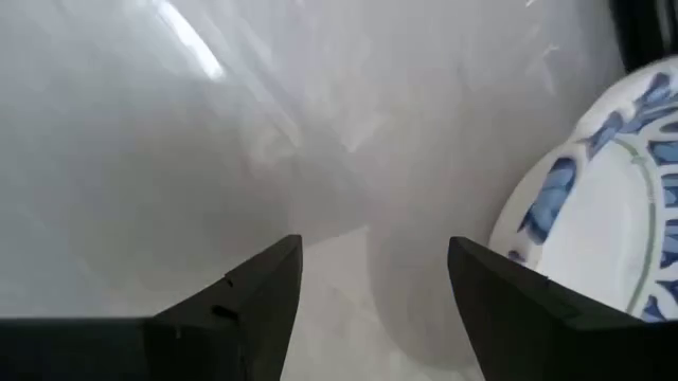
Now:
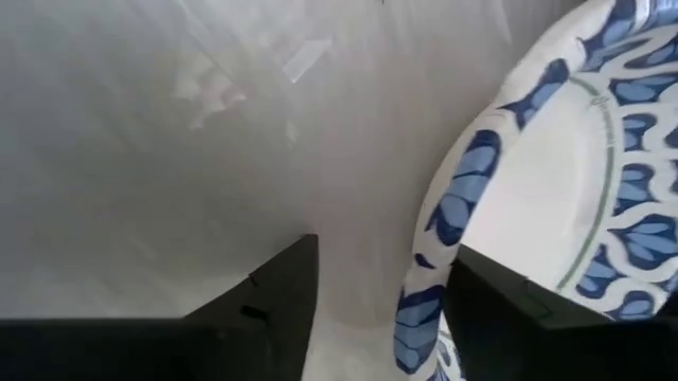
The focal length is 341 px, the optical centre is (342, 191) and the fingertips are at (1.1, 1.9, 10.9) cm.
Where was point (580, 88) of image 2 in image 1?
[622, 147]
